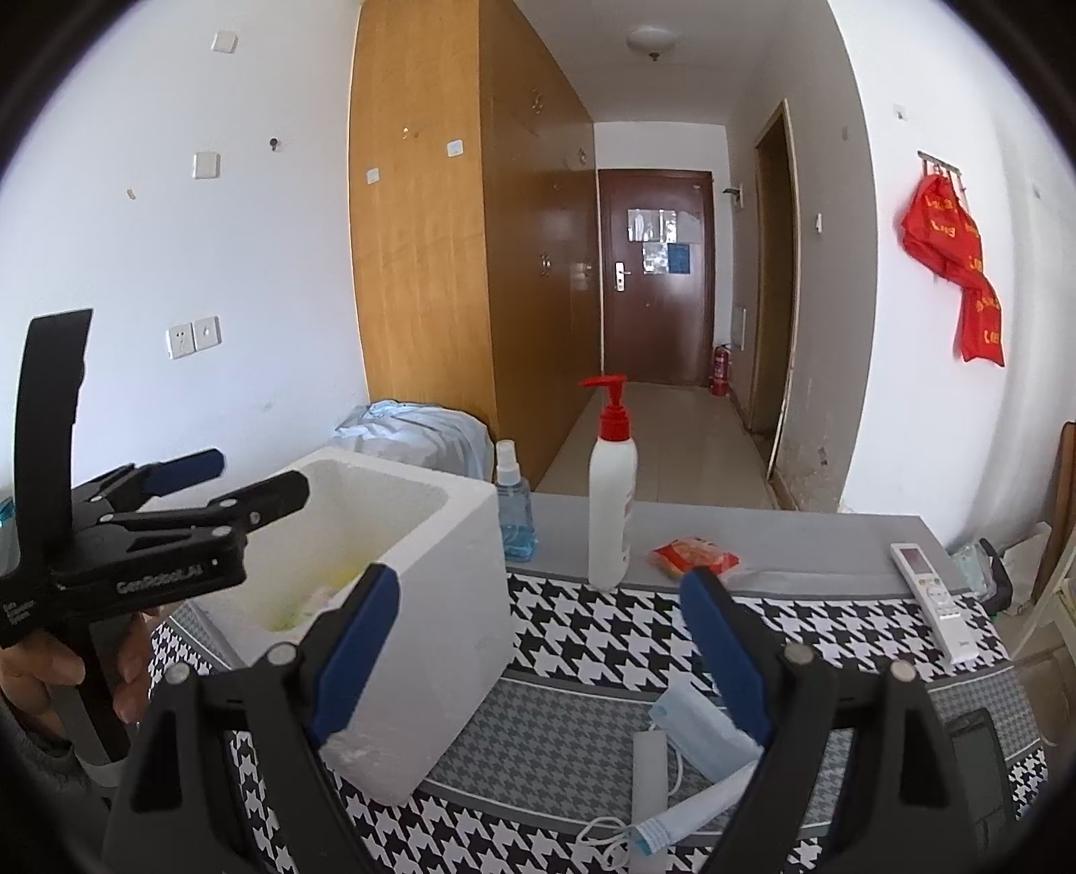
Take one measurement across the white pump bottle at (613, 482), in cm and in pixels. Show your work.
Physical span: about 4.1 cm
Endpoints: (588, 483), (636, 482)
Apparent span = sqrt((636 - 588)^2 + (483 - 482)^2) = 48 px
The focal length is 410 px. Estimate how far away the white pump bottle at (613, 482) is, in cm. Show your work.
Distance = focal length * physical span / apparent span = 410 * 4.1 / 48 = 35.0 cm
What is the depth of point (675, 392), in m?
3.470
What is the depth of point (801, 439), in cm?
157.4
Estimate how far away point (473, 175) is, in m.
1.144
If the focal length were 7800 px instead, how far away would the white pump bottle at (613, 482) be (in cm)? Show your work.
Distance = focal length * physical span / apparent span = 7800 * 4.1 / 48 = 666.2 cm
